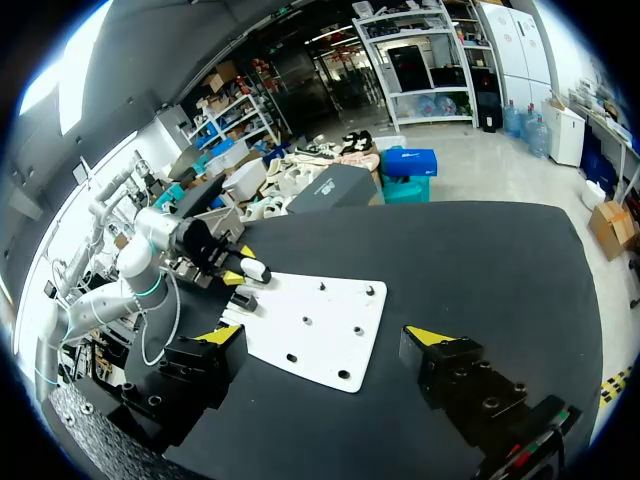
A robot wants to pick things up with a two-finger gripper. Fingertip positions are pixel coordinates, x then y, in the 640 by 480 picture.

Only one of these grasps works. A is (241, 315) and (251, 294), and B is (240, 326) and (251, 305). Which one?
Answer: A

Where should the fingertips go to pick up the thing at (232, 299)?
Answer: [[233, 306], [263, 307]]

